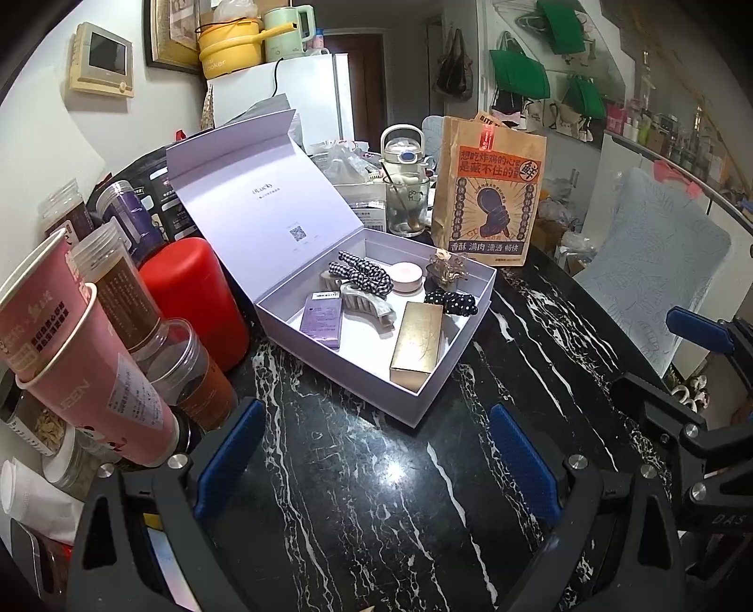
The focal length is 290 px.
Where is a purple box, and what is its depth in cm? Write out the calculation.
Position in the image: (322, 313)
Opposite edges: (301, 318), (341, 321)
Size in pixels = sqrt((341 - 301)^2 + (321 - 318)^2) = 40 px
Actual size ≈ 5.2 cm
Depth = focal length * actual size / size in pixels = 290 * 5.2 / 40 = 37.7 cm
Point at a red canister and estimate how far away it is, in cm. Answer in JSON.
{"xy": [194, 301], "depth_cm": 25.1}
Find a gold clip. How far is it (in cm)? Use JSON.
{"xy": [444, 268], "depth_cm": 35.7}
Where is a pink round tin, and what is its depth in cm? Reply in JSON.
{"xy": [405, 276], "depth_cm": 40.7}
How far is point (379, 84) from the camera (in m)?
2.875
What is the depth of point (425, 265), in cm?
42.5
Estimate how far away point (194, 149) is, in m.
0.281
